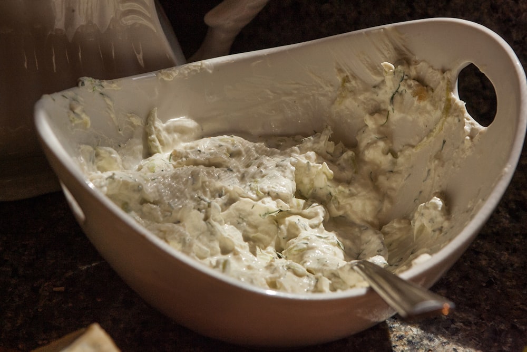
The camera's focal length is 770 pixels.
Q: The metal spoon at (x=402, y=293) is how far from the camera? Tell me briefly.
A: From where the picture was taken, the metal spoon at (x=402, y=293) is about 39.7 centimeters away.
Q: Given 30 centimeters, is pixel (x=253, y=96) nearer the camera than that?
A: no
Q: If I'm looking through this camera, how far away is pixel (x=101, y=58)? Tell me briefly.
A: Pixel (x=101, y=58) has a depth from the camera of 56.5 centimeters.
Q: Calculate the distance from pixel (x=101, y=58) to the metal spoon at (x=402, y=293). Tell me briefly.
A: Measured point to point, pixel (x=101, y=58) and the metal spoon at (x=402, y=293) are 29.2 centimeters apart.
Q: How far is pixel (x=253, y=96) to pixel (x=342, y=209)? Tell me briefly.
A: In the real scene, pixel (x=253, y=96) and pixel (x=342, y=209) are separated by 11.5 centimeters, point to point.
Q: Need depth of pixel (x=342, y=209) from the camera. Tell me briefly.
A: Pixel (x=342, y=209) sits 55.5 centimeters from the camera.
